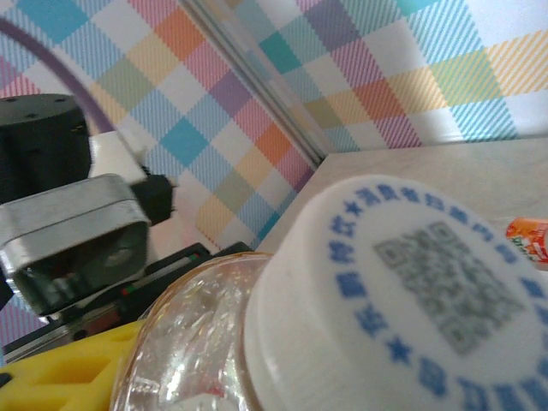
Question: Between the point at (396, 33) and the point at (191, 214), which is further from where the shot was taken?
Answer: point at (191, 214)

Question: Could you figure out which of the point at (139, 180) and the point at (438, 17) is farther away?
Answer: point at (438, 17)

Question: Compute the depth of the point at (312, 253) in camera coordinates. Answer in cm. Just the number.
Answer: 5.2

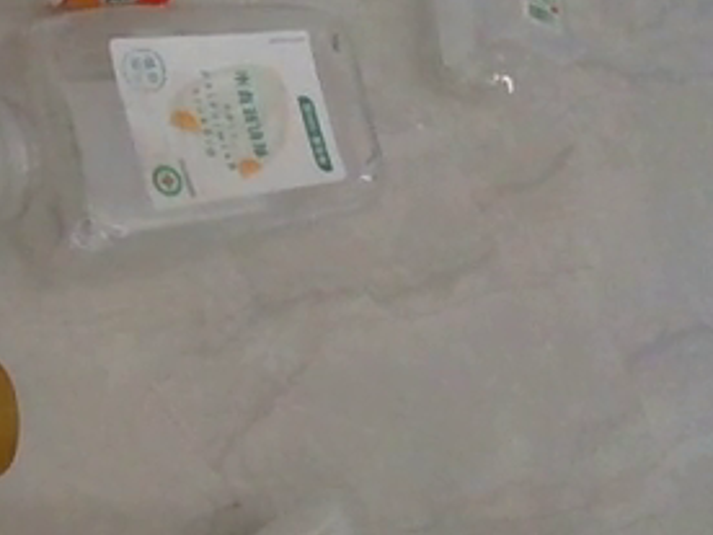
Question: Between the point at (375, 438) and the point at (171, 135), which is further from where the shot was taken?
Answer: point at (375, 438)

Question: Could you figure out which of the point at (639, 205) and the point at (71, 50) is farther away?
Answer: point at (639, 205)

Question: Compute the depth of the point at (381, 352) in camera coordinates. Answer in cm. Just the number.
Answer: 46.1

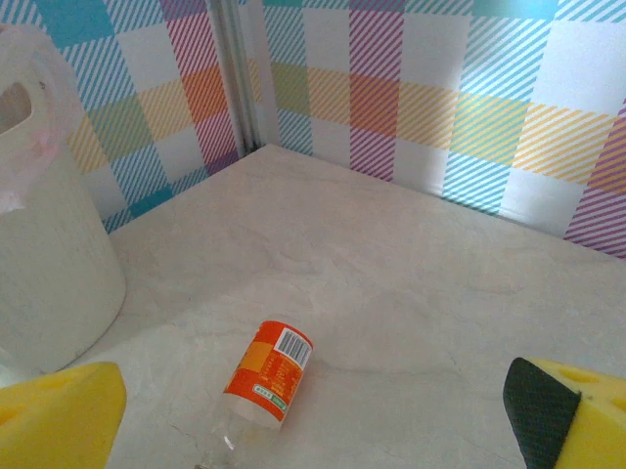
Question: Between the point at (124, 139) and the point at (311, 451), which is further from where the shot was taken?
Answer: point at (124, 139)

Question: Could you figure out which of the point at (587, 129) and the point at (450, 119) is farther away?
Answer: point at (450, 119)

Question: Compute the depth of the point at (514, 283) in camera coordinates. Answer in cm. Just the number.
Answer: 45.4

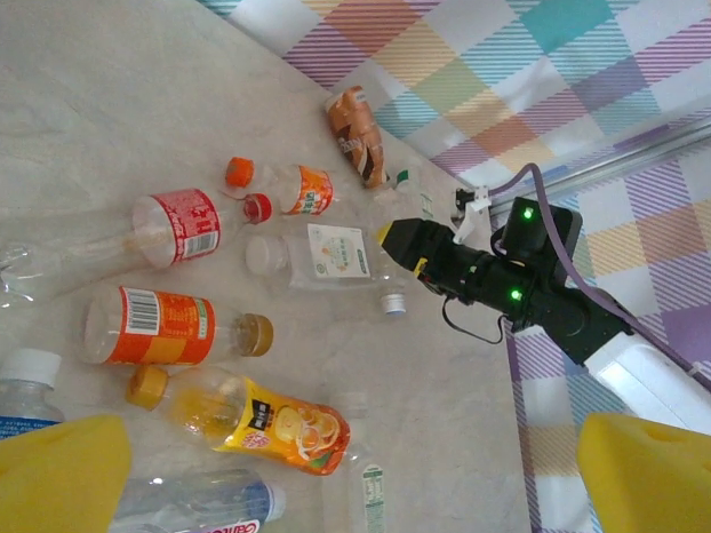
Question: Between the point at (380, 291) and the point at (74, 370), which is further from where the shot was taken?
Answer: point at (380, 291)

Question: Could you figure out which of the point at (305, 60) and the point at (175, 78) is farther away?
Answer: point at (305, 60)

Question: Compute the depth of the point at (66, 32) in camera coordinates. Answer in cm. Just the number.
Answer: 39.4

